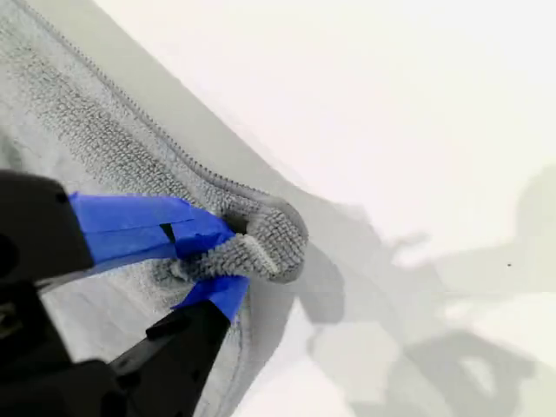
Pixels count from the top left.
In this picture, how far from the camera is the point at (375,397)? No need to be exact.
The distance between the lens and the point at (375,397) is 18 centimetres.
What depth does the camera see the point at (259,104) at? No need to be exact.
The point at (259,104) sits 17 centimetres from the camera.
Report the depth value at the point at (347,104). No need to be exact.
The point at (347,104) appears at a camera distance of 15 centimetres.
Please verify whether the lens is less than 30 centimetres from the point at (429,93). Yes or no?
yes
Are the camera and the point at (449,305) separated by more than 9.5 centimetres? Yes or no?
yes
